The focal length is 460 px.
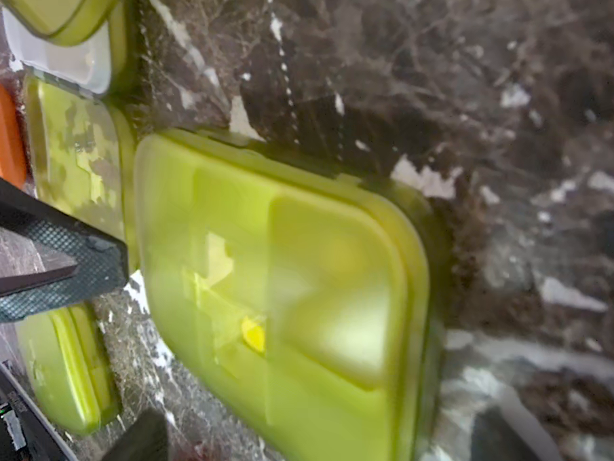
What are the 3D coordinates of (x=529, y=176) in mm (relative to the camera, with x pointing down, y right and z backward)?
(-9, 40, -80)

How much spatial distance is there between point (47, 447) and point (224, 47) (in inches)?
15.85

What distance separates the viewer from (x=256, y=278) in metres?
0.11

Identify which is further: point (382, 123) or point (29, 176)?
point (29, 176)

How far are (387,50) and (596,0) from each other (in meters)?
0.04

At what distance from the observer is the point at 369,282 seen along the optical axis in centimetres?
8.6

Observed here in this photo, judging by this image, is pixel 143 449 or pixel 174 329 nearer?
pixel 143 449

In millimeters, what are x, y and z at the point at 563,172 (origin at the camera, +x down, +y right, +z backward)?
(-10, 44, -77)

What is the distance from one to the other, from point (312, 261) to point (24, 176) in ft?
0.86

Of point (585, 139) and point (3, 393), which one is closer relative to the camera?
point (585, 139)

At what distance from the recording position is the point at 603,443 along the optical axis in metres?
0.09

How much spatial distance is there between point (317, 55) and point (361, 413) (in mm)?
74

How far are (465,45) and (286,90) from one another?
49mm

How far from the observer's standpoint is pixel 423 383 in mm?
94

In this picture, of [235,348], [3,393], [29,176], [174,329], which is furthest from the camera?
[3,393]

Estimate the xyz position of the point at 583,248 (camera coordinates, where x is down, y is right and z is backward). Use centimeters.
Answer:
(0.2, 4.7, -7.8)

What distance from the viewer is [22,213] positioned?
0.14 metres

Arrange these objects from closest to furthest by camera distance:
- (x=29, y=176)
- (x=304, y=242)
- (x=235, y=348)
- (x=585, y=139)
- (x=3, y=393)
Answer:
(x=585, y=139)
(x=304, y=242)
(x=235, y=348)
(x=29, y=176)
(x=3, y=393)

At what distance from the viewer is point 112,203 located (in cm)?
20.3

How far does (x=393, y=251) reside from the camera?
0.271 ft

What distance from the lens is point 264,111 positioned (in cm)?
12.4

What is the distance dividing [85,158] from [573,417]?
0.21m

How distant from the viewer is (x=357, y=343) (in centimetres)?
9.1
